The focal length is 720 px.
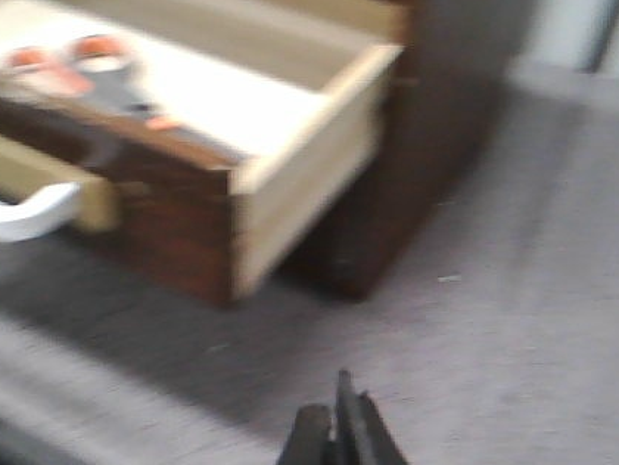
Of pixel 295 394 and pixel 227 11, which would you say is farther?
pixel 227 11

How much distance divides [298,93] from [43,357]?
0.22 m

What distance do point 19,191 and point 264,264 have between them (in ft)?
0.37

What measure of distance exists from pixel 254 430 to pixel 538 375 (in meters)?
0.18

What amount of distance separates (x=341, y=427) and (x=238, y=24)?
39.7cm

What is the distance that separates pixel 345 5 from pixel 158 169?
161 mm

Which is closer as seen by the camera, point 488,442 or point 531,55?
point 488,442

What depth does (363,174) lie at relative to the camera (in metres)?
0.42

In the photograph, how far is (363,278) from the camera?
463mm

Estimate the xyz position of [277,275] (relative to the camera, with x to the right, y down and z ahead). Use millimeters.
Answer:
(-22, 29, 497)

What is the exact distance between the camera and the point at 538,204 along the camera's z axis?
585 millimetres

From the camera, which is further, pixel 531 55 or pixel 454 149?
pixel 531 55

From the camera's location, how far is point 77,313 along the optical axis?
0.46 metres

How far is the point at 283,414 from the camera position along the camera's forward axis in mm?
407

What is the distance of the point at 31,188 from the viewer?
0.32 m

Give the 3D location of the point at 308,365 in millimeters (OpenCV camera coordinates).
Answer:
(0, 80, 435)

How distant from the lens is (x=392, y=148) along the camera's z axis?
0.41 metres

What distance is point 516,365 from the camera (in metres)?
0.45

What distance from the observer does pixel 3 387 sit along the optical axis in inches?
16.35

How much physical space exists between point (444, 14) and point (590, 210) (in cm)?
26.8

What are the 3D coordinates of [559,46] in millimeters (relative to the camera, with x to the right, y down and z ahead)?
(271, -201, 792)

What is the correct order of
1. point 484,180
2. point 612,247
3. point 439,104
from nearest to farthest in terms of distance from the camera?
point 439,104 → point 612,247 → point 484,180

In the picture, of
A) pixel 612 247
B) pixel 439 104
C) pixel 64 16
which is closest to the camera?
pixel 439 104
